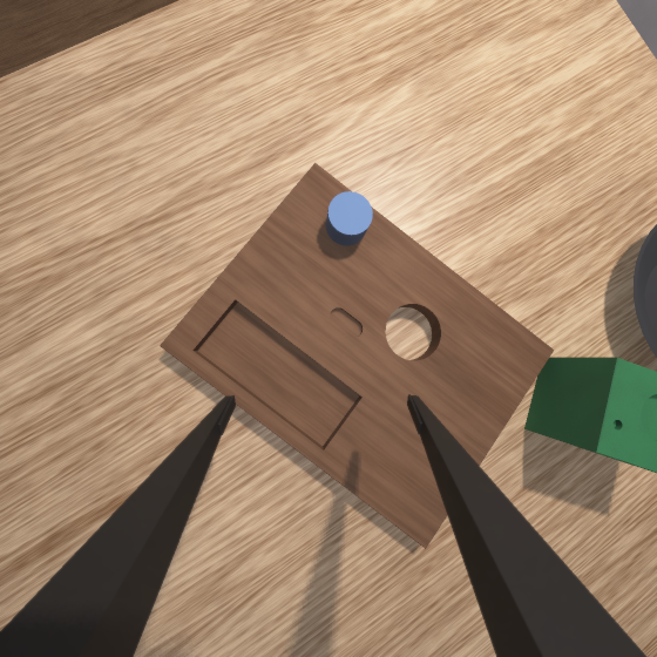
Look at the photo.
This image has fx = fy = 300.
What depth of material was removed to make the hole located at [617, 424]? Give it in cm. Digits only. 0.3
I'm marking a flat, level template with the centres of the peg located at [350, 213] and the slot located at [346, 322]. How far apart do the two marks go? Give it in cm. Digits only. 6.7
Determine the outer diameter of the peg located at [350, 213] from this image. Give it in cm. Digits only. 2.8
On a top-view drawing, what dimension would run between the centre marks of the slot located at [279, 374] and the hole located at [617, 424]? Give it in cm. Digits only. 19.5
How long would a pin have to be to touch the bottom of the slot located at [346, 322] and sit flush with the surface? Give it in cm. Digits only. 0.4
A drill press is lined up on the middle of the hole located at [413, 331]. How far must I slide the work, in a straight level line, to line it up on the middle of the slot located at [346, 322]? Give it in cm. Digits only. 4.7
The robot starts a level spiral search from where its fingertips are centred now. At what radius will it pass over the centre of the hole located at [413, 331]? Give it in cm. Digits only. 7.6
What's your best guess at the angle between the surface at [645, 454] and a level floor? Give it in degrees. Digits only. 0
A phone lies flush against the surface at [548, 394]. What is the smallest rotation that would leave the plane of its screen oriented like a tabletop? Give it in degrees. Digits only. 90
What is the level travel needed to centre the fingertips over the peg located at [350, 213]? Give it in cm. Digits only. 11.2
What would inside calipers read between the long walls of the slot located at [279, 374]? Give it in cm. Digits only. 4.2
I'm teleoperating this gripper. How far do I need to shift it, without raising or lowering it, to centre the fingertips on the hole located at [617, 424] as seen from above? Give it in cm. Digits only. 17.0
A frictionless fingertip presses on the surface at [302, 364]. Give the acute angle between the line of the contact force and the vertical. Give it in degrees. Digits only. 0
